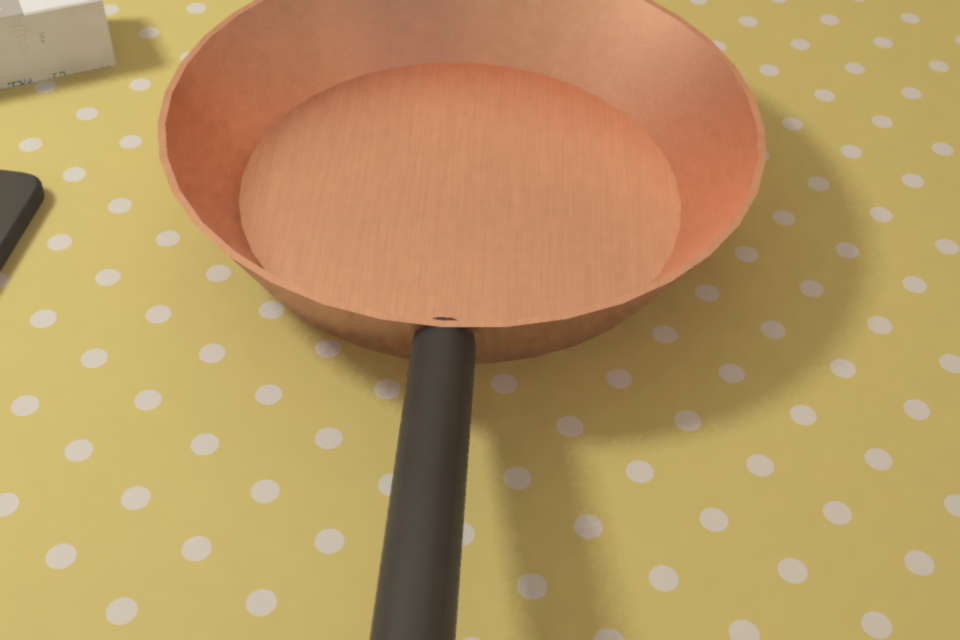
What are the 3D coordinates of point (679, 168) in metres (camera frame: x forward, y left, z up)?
(0.531, -0.086, 0.065)

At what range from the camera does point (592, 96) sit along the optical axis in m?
0.57

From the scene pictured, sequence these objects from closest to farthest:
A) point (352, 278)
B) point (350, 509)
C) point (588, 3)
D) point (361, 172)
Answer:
point (350, 509) → point (352, 278) → point (361, 172) → point (588, 3)

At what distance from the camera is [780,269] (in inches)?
19.69

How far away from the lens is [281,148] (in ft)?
1.76

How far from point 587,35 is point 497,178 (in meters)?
0.09

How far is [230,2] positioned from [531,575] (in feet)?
1.18

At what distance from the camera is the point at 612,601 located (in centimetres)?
39.1

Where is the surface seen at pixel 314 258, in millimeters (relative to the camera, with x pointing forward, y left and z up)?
(489, 66, 24)

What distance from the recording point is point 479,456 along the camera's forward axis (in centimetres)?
42.9

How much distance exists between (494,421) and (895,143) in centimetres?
24.9

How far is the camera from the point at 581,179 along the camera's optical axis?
52.9cm

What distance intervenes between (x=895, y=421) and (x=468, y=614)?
175 millimetres

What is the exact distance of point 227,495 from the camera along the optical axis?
0.41m

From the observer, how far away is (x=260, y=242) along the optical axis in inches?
19.45

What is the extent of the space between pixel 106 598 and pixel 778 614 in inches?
8.31

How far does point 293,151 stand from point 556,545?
0.733ft

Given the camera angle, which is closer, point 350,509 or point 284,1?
point 350,509

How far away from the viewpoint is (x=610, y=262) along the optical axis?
493mm

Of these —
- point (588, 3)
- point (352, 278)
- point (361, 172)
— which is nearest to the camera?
point (352, 278)

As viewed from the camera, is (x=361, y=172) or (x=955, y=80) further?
(x=955, y=80)

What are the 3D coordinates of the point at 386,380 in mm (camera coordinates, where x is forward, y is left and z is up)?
(451, 34, -22)
